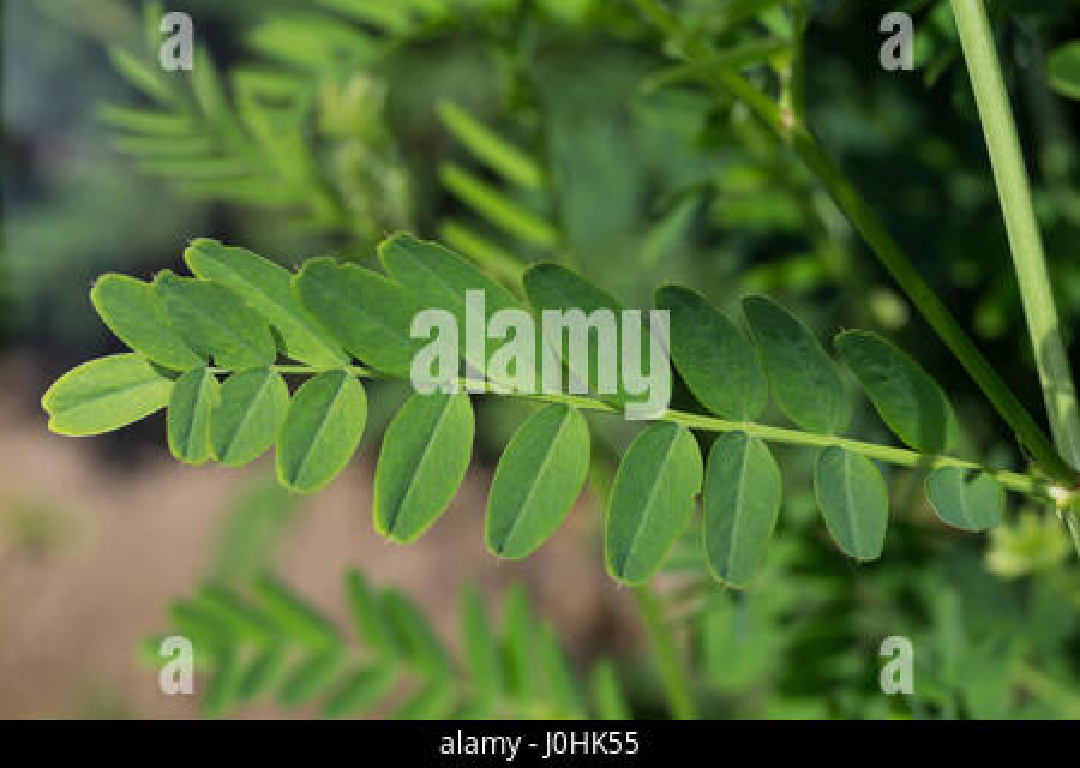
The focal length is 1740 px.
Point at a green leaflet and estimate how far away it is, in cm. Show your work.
Position in the image: (651, 500)
Endpoints: (625, 582), (678, 426)
Apparent span = sqrt((678 - 625)**2 + (582 - 426)**2) = 165 px
Real span ~ 2.4 cm
Distance = focal length * real span / apparent span = 1740 * 2.4 / 165 = 25.3 cm
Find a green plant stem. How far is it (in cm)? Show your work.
Position in the image: (723, 423)
Endpoints: (219, 373), (1047, 488)
Apparent span = sqrt((1047 - 219)**2 + (488 - 373)**2) = 836 px
Real span ~ 12.4 cm
Distance = focal length * real span / apparent span = 1740 * 12.4 / 836 = 25.8 cm
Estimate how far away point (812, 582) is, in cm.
38.1
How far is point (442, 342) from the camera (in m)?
0.253
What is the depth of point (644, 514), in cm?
25.6
